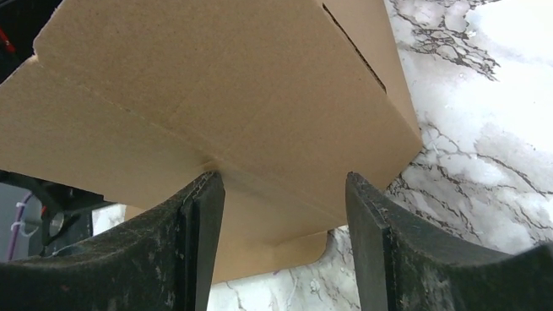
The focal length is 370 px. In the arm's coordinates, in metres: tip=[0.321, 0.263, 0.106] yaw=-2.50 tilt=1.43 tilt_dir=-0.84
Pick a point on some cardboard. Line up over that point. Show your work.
Cardboard: pixel (215, 63)
Where the gripper would land: (374, 231)
Offset right in the picture ≈ 0.013 m (measured in the arm's xy plane; from this camera angle, the point appears left of the landing spot)
Offset up in the picture ≈ 0.016 m
Picture right, in the arm's axes = (cos(yaw), sin(yaw)) = (cos(-2.50), sin(-2.50)) = (-0.801, -0.598)
Picture up, in the arm's axes = (-sin(yaw), cos(yaw)) = (0.598, -0.801)
Move = offset right * picture right + offset up * picture up = 0.013 * (-0.801, -0.598) + 0.016 * (0.598, -0.801) = (-0.001, -0.021) m
Goal = tip + move = (0.321, 0.263) + (-0.001, -0.021) = (0.320, 0.242) m
Distance to move = sqrt((-0.001)^2 + (-0.021)^2) = 0.021 m
Lined up before moving (within 0.02 m)? 0.021 >= 0.02, so no
